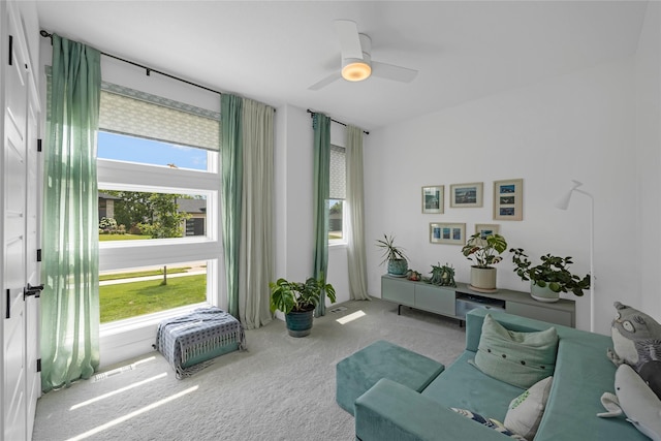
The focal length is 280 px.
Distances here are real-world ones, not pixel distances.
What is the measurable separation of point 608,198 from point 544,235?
63cm

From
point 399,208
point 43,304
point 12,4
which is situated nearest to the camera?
point 12,4

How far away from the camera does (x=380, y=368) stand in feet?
5.97

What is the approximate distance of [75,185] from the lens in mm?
2225

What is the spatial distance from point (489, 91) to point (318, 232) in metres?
2.71

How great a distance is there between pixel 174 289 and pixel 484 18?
410 centimetres

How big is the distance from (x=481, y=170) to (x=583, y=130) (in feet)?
3.26

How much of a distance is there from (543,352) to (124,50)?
3859 millimetres

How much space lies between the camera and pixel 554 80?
2.97 m

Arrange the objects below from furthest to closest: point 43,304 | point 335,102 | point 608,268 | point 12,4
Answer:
1. point 335,102
2. point 608,268
3. point 43,304
4. point 12,4

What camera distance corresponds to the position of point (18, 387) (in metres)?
1.22

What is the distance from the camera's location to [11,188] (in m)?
1.12

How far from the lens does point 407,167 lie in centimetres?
423

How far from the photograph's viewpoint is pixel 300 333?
307 cm

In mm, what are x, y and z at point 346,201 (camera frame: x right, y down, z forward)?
(261, -303, 4508)

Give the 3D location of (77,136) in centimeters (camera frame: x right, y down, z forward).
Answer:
(-204, -68, 224)

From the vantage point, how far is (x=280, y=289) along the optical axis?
3072 mm

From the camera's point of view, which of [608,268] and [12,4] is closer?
[12,4]

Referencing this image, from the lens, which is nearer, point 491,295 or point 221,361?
point 221,361

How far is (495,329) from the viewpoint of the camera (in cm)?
182

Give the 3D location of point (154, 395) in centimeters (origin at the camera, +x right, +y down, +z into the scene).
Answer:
(-133, 131, 208)

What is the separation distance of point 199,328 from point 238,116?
232 centimetres

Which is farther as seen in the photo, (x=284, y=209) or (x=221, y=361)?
(x=284, y=209)
